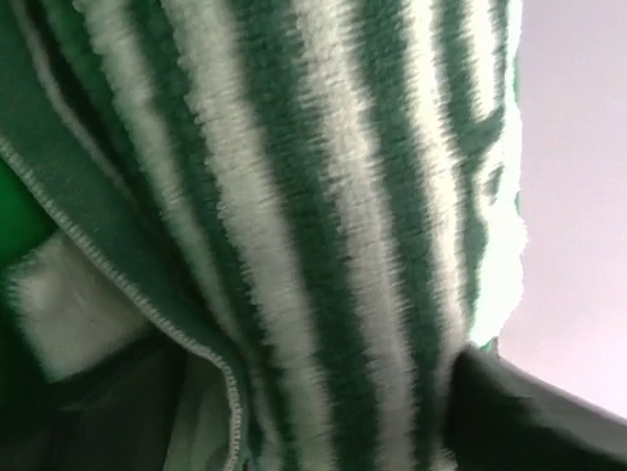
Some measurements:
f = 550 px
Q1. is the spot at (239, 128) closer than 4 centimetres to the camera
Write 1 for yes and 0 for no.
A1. 0

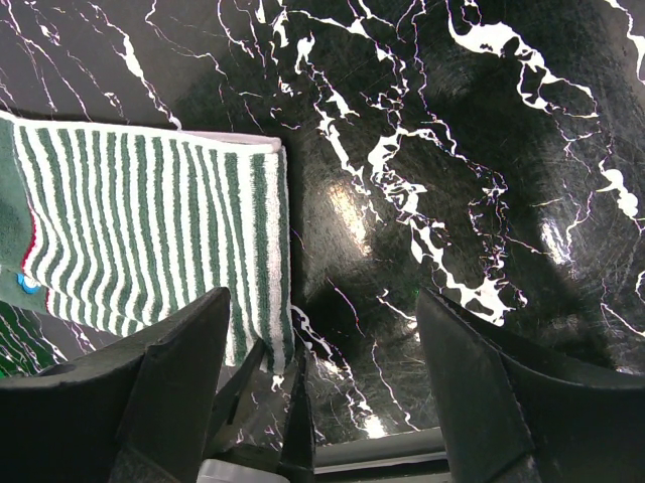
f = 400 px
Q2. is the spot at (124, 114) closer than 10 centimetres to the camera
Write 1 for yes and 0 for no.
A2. 0

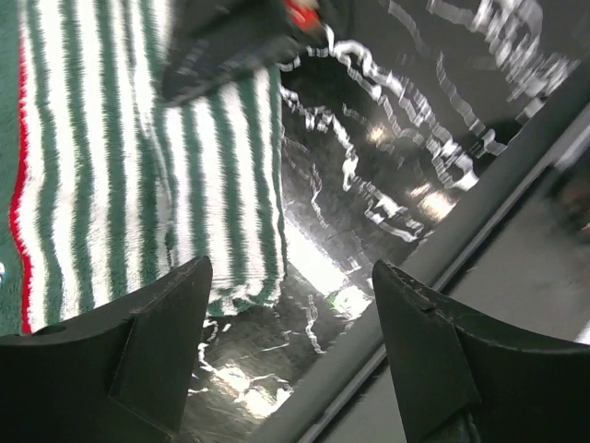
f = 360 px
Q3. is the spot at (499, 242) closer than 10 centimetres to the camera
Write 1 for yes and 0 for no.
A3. 0

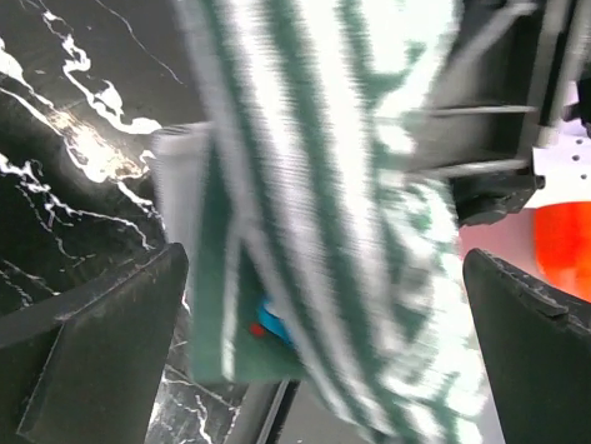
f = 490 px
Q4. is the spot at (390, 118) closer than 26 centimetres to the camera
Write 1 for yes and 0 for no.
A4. 1

